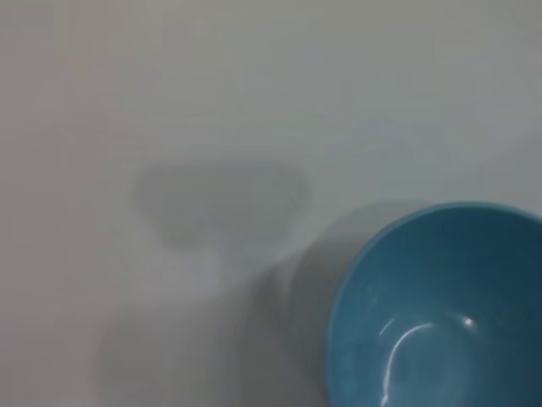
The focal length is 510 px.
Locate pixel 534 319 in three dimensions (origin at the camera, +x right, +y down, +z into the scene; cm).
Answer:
(13.3, 5.6, 25.7)

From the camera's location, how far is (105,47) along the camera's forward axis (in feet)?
1.153

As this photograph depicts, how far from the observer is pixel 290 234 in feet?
1.015

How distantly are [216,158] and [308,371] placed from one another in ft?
0.455

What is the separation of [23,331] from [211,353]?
0.103m

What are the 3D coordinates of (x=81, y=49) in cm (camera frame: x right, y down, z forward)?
(-12.3, -10.5, 35.0)

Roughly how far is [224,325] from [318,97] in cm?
16.1

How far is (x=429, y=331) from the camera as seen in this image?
0.902ft

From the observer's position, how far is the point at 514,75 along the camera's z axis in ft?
1.169

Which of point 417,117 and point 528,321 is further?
point 417,117

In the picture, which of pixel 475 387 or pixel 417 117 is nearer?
pixel 475 387

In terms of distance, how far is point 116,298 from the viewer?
292 mm

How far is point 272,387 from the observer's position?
0.913ft

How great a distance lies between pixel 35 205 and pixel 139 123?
0.080 metres

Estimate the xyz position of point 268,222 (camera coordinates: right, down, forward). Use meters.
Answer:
(0.002, 0.010, 0.311)

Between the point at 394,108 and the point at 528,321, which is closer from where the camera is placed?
the point at 528,321

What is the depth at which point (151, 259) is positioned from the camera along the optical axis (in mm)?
300

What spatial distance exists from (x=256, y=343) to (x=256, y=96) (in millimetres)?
160

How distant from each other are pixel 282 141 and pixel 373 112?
0.212 ft

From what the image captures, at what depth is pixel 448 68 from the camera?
14.02 inches

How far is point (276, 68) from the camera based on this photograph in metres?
0.351
